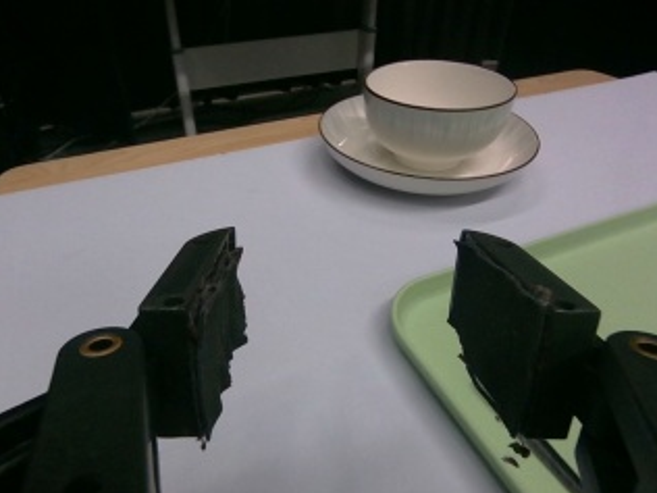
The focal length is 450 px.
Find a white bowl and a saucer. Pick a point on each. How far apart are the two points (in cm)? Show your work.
White bowl: at (433, 96), depth ≈ 39.1 cm
Saucer: at (429, 182), depth ≈ 31.7 cm
Offset in the image plane ≈ 8.9 cm
Depth offset = 39.1 - 31.7 = 7.4 cm
Straight-line distance = sqrt(offset in the image plane^2 + depth offset^2) = sqrt(8.9^2 + 7.4^2) = 11.6 cm
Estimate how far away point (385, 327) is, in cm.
24.9
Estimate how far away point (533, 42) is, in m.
1.411
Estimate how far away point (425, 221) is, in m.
0.329
